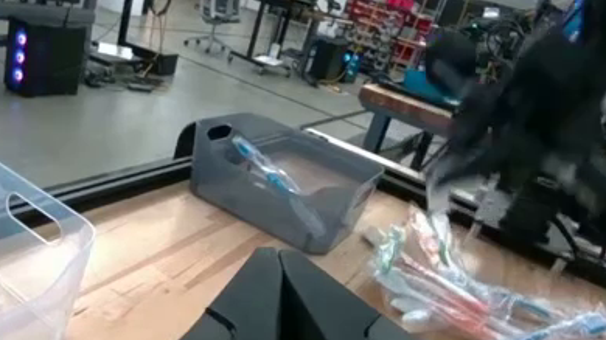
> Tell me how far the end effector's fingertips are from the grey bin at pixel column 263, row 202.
425 mm.
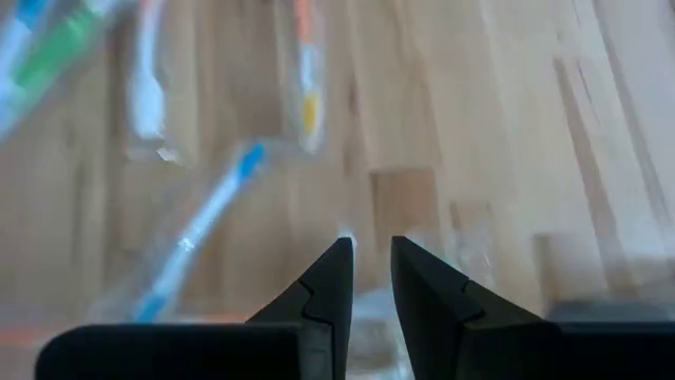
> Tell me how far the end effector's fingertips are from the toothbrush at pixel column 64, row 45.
184 mm.
